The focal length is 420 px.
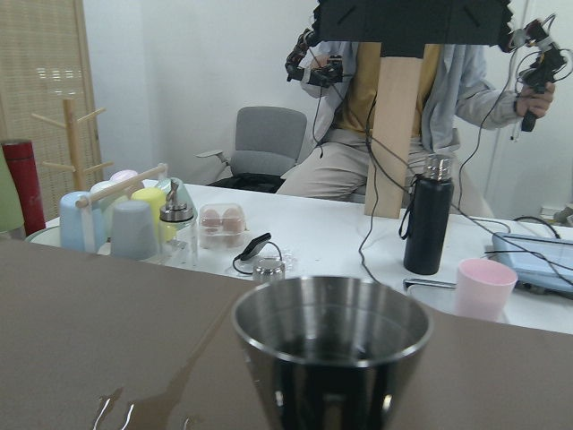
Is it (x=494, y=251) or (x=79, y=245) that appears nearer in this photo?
(x=79, y=245)

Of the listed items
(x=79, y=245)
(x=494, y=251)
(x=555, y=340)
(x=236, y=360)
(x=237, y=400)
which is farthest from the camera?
(x=494, y=251)

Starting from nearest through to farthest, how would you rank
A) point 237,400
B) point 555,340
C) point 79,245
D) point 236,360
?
point 237,400
point 236,360
point 555,340
point 79,245

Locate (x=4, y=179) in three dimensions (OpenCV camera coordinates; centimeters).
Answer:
(-49.3, -6.6, 72.5)

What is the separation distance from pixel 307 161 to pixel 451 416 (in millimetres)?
1153

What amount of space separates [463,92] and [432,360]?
4.001ft

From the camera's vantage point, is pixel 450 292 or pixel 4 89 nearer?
pixel 450 292

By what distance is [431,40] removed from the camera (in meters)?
0.941

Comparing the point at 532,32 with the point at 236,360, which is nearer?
the point at 236,360

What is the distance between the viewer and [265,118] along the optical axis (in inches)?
90.39

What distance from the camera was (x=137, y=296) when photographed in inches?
20.52

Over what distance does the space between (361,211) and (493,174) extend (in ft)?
4.648

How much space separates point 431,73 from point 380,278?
87.9cm

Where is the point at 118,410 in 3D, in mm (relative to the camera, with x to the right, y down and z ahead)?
(-144, 165, 355)

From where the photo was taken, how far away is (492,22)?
35.44 inches

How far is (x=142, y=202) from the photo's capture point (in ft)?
2.208

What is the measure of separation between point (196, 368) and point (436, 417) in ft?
0.732

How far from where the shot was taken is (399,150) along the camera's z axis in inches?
40.96

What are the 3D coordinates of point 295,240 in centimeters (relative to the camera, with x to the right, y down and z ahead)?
(1.8, 5.3, 95.0)

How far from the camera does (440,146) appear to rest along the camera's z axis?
141.2 centimetres

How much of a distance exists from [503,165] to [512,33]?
141.8cm

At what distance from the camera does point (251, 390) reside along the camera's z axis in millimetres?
381

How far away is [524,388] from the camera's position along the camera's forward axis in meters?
0.392
